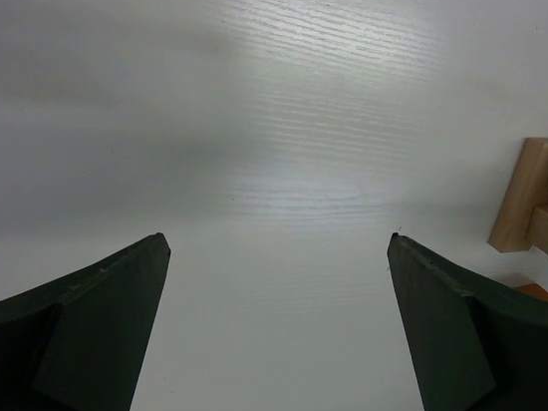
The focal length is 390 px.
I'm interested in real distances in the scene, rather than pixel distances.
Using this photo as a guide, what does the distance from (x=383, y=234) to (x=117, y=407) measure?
207 mm

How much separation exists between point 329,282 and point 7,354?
23.3 centimetres

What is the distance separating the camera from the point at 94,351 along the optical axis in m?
0.097

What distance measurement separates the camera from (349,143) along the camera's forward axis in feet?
0.772

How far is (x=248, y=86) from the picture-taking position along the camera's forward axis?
0.678 ft

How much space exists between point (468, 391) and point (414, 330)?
1.40 inches

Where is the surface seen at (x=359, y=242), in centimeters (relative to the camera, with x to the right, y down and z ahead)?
(6.0, 2.6, 27.3)

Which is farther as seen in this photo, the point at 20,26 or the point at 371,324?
the point at 371,324

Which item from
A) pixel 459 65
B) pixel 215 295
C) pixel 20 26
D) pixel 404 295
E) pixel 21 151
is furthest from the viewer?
pixel 215 295

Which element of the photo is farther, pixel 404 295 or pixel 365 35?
pixel 365 35

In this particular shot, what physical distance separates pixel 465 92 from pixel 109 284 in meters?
0.230

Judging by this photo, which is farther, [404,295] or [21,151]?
[21,151]

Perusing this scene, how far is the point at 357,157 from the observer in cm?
24.1

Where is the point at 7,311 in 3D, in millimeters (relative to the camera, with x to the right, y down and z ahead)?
(-52, 21, 79)

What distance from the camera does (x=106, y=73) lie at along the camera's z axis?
0.619 feet

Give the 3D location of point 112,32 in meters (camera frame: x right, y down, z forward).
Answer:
(-0.075, -0.080, 0.181)

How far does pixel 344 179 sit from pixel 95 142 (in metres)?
0.144

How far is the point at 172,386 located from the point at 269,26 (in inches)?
10.09

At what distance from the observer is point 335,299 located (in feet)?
0.961

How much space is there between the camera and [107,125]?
20.0 cm

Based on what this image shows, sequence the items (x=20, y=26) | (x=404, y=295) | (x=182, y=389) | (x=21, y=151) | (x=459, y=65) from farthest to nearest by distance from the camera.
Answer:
(x=182, y=389), (x=459, y=65), (x=21, y=151), (x=20, y=26), (x=404, y=295)

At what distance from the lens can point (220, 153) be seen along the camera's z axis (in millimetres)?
220

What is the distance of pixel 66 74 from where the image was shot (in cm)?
18.5
